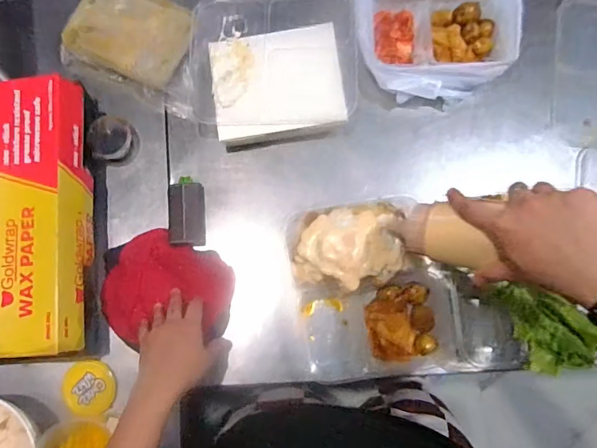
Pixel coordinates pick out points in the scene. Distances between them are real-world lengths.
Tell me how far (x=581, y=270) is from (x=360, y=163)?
30.8 centimetres

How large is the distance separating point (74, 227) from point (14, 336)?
5.54 inches

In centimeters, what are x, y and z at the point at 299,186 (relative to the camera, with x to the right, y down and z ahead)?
(-0.2, -5.0, 64.4)

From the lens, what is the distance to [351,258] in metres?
0.567

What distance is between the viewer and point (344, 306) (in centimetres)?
60.8

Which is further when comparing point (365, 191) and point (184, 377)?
point (365, 191)

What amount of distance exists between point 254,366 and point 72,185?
12.55 inches

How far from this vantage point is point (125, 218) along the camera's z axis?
2.050 feet

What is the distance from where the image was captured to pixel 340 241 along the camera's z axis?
1.882 ft

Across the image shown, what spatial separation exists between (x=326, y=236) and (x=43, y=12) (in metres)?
0.546

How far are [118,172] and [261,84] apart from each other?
9.06 inches

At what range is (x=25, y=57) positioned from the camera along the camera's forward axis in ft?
2.182

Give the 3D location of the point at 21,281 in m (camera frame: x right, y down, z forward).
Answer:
(-0.315, 0.065, 0.487)

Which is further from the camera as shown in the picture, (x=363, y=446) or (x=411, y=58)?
(x=411, y=58)

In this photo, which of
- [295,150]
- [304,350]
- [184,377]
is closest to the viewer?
[184,377]

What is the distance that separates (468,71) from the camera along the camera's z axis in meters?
0.664

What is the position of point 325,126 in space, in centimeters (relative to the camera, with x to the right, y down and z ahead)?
(3.1, -12.4, 62.1)

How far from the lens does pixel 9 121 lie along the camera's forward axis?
52.9cm

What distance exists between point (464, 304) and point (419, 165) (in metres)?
0.196

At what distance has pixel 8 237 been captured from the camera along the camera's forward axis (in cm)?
49.9

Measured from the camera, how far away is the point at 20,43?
0.659 m

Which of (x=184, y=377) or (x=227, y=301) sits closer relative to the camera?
(x=184, y=377)

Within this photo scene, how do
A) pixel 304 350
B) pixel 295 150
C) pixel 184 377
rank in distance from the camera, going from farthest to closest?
pixel 295 150
pixel 304 350
pixel 184 377
